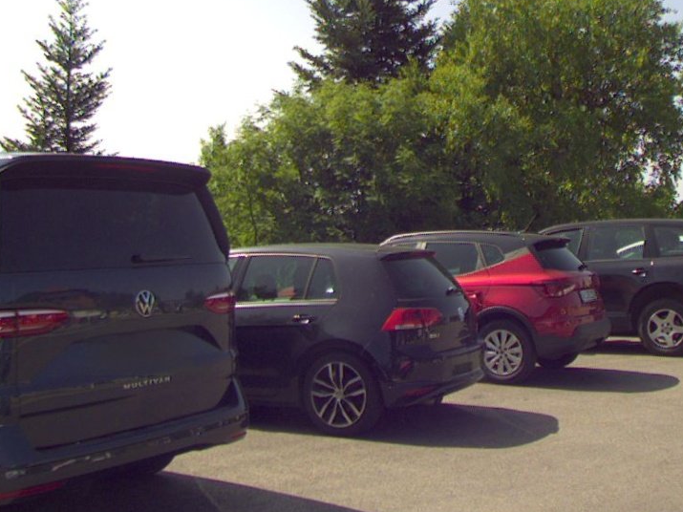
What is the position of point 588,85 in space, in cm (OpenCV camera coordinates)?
(615, -408, 2353)

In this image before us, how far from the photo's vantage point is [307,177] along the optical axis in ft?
61.1

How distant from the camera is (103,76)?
21.0 meters

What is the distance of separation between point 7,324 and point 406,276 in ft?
11.9

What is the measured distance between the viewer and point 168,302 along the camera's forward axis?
194 inches

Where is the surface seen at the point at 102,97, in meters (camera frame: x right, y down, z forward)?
(-5.41, -3.45, 21.30)

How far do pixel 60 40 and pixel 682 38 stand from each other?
14.5 m

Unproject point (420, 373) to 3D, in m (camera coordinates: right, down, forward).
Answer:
(0.59, 0.83, 7.09)

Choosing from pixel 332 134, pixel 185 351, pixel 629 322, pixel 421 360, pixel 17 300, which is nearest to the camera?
pixel 17 300

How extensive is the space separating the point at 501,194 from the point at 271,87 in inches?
270

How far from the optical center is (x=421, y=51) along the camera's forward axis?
22440mm

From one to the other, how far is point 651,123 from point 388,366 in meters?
17.3

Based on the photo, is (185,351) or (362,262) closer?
(185,351)

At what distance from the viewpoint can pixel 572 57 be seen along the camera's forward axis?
870 inches

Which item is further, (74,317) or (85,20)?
(85,20)

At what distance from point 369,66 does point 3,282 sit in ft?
65.1

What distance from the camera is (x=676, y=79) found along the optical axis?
72.0ft

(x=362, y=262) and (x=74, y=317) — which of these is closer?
(x=74, y=317)

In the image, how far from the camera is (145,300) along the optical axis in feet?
15.6

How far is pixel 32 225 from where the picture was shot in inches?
175

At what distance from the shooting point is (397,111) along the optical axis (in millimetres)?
19410

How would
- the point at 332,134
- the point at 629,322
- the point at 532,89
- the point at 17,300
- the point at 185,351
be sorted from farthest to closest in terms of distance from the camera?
the point at 532,89 > the point at 332,134 > the point at 629,322 > the point at 185,351 > the point at 17,300

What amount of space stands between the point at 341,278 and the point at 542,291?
9.86ft
